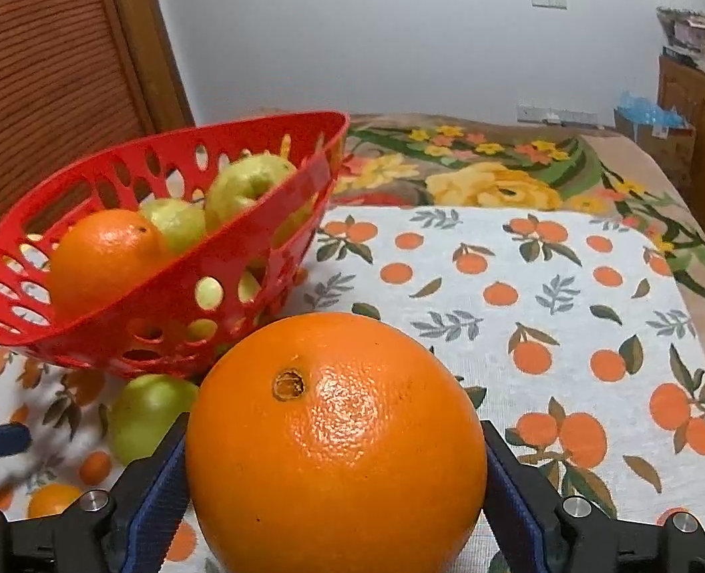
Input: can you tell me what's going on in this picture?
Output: a gripper is holding a big round fruit up close, above a surface covered with a fruit-patterned cloth. a tilted basket with more fruit in it sits to the left, and a floral fabric is spread out further back. behind that there's a plain wall, with some boxes and clutter off to the right.
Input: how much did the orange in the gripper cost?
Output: can't tell from the photo.
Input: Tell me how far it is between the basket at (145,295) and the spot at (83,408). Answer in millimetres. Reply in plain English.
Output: Just about 151 millimetres.
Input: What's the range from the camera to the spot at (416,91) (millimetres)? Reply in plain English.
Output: Looks like 1895 millimetres.
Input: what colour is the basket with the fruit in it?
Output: the basket is red.
